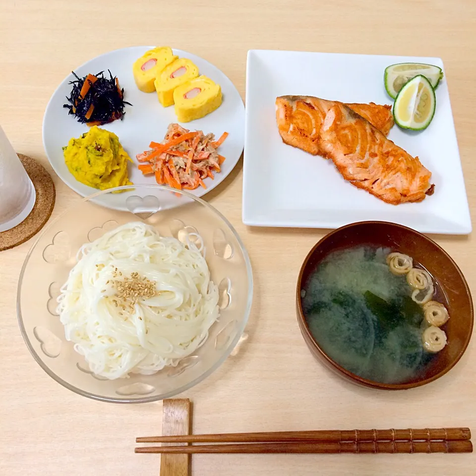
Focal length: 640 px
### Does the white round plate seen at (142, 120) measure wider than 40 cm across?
No.

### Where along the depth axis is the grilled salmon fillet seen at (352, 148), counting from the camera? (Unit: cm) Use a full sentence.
From the lens, the grilled salmon fillet seen at (352, 148) is about 50.6 cm away.

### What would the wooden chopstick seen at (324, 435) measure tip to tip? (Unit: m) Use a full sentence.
The span of the wooden chopstick seen at (324, 435) along its longest direction is 0.216 m.

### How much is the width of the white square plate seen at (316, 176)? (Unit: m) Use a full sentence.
Measured across, the white square plate seen at (316, 176) comes to 0.184 m.

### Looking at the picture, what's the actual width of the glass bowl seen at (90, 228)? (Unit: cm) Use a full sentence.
The estimated width of the glass bowl seen at (90, 228) is 16.5 cm.

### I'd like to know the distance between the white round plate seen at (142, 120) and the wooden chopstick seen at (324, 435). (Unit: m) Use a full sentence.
A string stretched from the white round plate seen at (142, 120) to the wooden chopstick seen at (324, 435) would measure 0.288 m.

